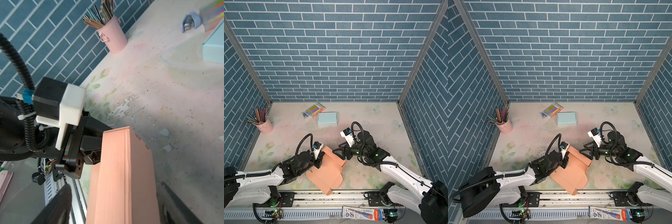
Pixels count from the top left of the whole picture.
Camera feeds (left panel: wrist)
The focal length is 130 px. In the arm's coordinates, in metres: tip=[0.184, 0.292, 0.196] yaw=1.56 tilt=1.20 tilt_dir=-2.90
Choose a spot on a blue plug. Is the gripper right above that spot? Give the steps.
Blue plug: pixel (26, 96)
Going straight down, the gripper lands at: (137, 197)
Gap right in the image ≈ -0.067 m
Gap up in the image ≈ 0.078 m
Image right, in the arm's axes = (cos(yaw), sin(yaw)) = (cos(1.56), sin(1.56)) = (0.011, 1.000)
Image up, in the arm's axes = (-sin(yaw), cos(yaw)) = (-1.000, 0.011)
Move = gap right × image right + gap up × image up = -0.067 × (0.011, 1.000) + 0.078 × (-1.000, 0.011) = (-0.079, -0.066) m
Goal = tip + move = (0.184, 0.292) + (-0.079, -0.066) = (0.105, 0.226) m
Distance to move = √((-0.079)² + (-0.066)²) = 0.103 m
Lined up (within 0.02 m)? 0.103 ≥ 0.02, so no
